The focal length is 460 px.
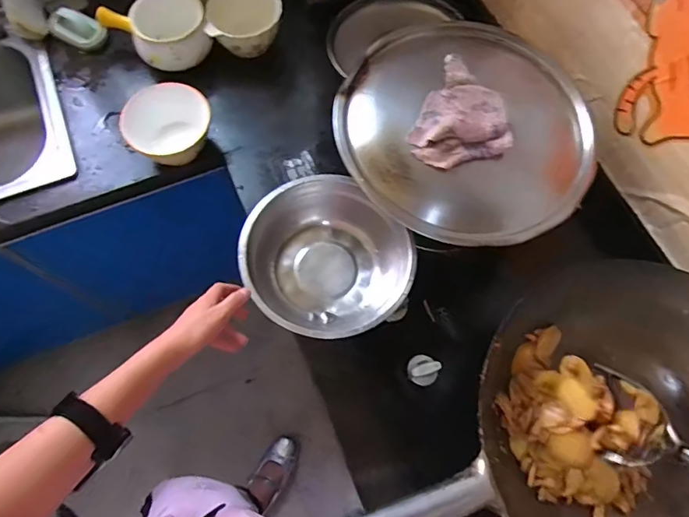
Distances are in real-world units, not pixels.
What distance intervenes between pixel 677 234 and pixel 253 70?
0.741 metres

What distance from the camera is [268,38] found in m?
0.779

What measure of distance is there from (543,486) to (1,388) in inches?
49.04

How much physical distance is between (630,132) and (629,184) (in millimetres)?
78

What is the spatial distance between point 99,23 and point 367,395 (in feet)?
2.478

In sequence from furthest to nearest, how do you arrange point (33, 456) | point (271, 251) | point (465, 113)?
point (271, 251), point (465, 113), point (33, 456)

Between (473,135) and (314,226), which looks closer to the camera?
(473,135)

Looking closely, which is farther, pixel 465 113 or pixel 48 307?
pixel 48 307

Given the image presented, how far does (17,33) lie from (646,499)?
3.797ft

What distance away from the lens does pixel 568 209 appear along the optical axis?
579mm

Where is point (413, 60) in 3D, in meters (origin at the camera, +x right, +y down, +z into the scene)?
(0.092, -0.266, 0.626)

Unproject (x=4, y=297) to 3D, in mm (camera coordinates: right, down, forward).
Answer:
(-703, 79, 924)

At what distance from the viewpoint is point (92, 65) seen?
79.2 centimetres

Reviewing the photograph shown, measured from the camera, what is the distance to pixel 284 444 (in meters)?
1.248

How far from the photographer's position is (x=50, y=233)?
2.637 feet

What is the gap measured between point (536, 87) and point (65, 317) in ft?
3.762

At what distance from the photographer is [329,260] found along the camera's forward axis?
27.16 inches

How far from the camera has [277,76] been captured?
0.912m

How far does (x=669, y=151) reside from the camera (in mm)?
615

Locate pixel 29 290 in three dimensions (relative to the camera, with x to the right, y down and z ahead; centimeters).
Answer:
(-67.1, 6.7, 95.4)

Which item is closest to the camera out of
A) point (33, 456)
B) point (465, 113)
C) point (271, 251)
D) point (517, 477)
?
point (33, 456)

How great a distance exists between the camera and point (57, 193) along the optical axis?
0.688 meters
